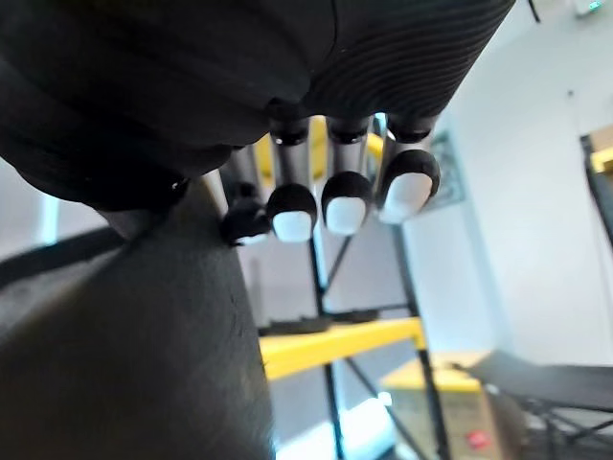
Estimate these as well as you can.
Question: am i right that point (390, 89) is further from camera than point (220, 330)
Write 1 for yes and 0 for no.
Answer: 0

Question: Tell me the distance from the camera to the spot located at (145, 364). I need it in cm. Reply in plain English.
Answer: Measured from the camera, the spot located at (145, 364) is 7.8 centimetres away.

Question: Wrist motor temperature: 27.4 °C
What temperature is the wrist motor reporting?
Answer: 27.4 °C

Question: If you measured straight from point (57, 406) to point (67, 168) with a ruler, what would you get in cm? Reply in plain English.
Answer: The Euclidean distance from point (57, 406) to point (67, 168) measures 5.4 centimetres.

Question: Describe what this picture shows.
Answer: A black robotic hand with silver fingers and white fingertips is seen up close beside a large dark surface, with a yellow and black rack and pale walls blurred in the background.

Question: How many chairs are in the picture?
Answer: None that can be seen.

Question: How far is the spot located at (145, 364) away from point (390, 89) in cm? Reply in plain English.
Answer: Measured in 3D, the distance from the spot located at (145, 364) to point (390, 89) is 9.7 centimetres.

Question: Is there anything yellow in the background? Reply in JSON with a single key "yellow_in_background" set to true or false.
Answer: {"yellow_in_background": true}

